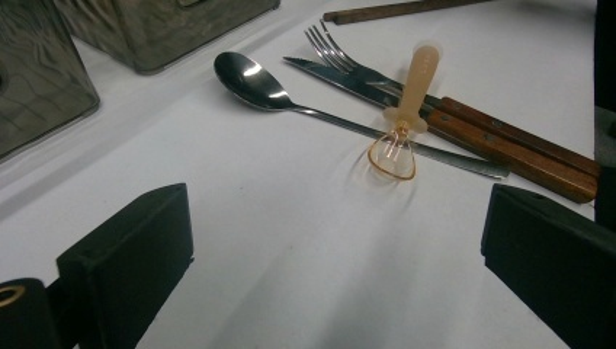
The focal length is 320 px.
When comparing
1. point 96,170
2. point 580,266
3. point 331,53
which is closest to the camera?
point 580,266

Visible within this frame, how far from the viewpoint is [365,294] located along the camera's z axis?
0.133 meters

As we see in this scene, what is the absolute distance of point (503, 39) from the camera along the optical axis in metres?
0.292

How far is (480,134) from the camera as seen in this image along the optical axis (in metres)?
0.188

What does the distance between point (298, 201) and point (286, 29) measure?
168 mm

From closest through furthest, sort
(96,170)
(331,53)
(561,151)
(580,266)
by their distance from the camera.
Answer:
(580,266) < (96,170) < (561,151) < (331,53)

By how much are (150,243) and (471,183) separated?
0.549 ft

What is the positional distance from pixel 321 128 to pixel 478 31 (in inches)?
8.53

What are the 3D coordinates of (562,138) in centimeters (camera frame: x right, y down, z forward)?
(17.2, -2.4, 21.1)

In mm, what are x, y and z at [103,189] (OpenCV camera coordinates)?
(-97, 7, 149)

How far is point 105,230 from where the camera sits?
64 millimetres

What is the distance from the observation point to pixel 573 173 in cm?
17.4

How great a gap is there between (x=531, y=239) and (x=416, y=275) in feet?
0.243

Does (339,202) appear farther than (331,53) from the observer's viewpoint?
No

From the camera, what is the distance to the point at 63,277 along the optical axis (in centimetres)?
5.3

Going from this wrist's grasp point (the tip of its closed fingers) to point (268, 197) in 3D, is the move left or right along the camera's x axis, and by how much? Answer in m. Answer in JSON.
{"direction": "left", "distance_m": 0.029}

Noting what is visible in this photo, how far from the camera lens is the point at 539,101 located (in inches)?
9.31

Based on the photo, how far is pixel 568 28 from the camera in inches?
12.76

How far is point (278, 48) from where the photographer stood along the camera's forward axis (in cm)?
24.1

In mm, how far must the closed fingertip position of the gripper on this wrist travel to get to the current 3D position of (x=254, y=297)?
54

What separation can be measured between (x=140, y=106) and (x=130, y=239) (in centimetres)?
15.0

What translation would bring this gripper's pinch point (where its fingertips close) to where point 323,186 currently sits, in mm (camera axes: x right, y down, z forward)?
(-2, -1, 52)

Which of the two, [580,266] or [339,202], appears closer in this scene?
[580,266]

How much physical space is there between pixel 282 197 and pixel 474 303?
0.322ft

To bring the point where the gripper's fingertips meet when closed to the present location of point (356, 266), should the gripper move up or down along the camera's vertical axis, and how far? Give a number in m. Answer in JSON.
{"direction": "down", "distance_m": 0.033}

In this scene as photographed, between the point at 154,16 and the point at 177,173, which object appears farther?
the point at 154,16

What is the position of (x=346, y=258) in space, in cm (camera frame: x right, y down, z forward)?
(1.7, 3.7, 14.2)
